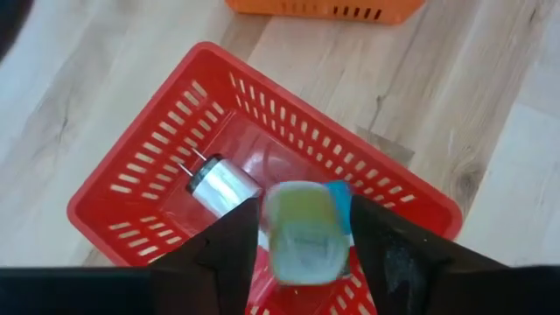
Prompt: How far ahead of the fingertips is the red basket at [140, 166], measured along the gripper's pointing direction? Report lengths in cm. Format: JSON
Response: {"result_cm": 5.2}

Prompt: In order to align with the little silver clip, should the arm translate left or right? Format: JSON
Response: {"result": "left"}

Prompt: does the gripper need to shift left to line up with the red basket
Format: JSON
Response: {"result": true}

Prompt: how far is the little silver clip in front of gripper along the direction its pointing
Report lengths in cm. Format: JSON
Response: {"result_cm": 4.5}

